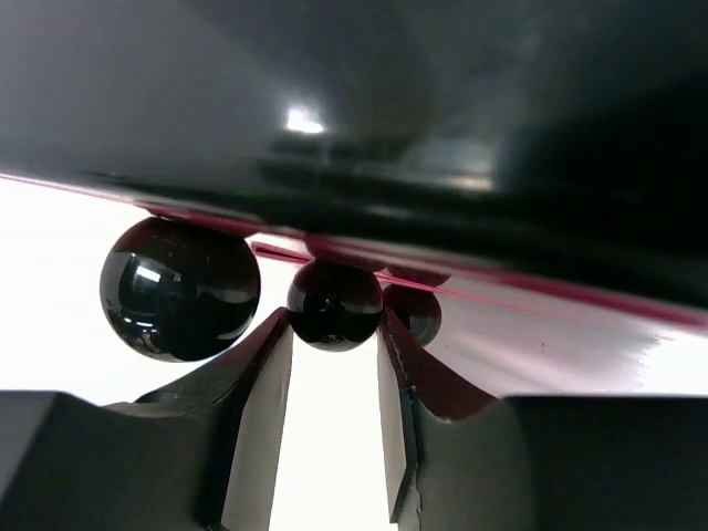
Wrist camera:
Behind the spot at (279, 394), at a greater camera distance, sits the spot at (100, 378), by 22 cm.
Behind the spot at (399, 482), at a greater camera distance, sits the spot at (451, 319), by 12 cm.
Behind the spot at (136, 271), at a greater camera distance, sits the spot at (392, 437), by 2 cm.
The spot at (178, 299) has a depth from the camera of 8 cm.
